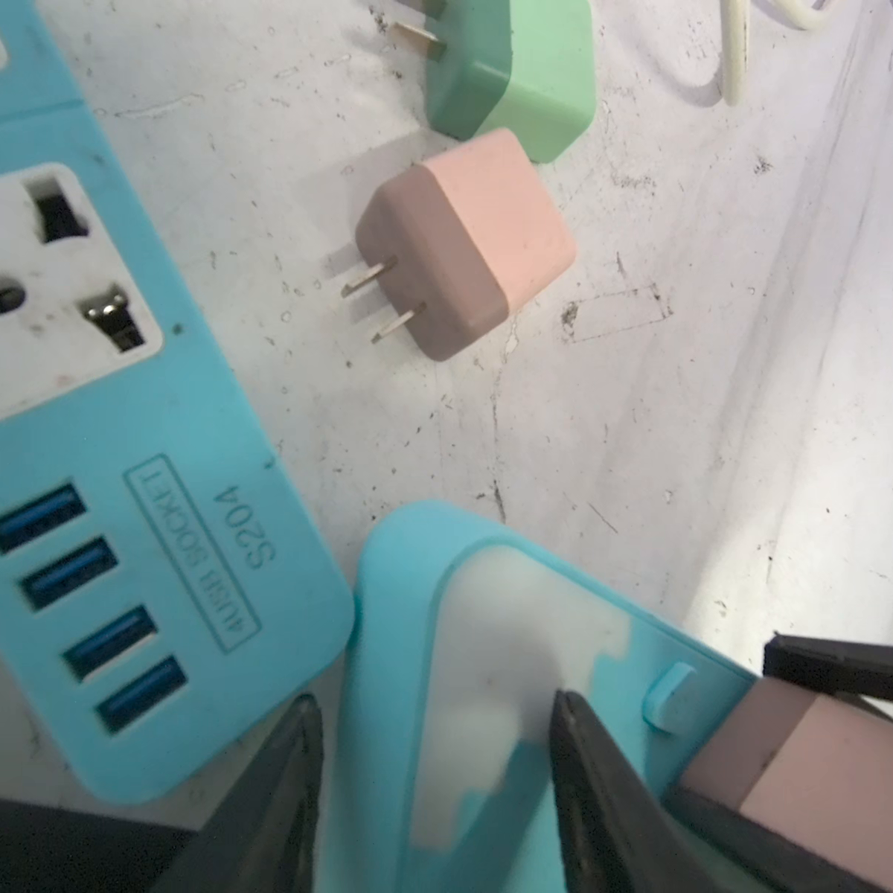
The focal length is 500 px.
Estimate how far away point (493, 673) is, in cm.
8.8
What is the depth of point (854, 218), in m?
0.25
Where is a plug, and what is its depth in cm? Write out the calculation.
Position in the image: (463, 237)
Edges: (383, 291), (545, 189)
Size in pixels = sqrt((545 - 383)**2 + (291 - 189)**2) = 191 px
True size ~ 5.0 cm
Distance = focal length * true size / size in pixels = 500 * 5.0 / 191 = 13.1 cm
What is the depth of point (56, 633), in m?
0.08
